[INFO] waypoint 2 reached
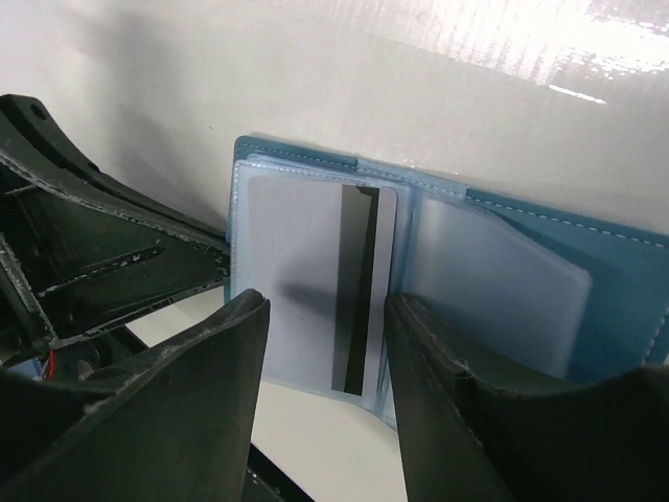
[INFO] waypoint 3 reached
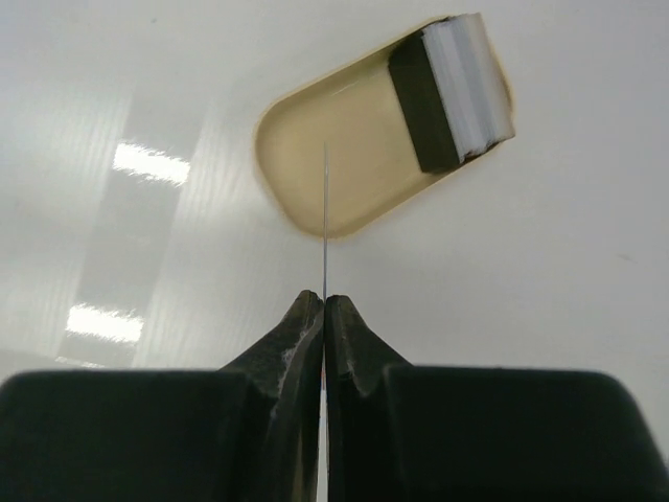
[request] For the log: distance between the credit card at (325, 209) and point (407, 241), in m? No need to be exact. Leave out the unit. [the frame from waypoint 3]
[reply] 0.07
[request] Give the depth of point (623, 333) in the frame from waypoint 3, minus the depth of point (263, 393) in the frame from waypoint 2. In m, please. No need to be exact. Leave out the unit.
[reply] 0.18
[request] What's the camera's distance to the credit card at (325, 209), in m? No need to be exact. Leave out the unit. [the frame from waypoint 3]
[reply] 0.31
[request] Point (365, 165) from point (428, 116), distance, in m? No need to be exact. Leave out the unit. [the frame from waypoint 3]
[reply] 0.06
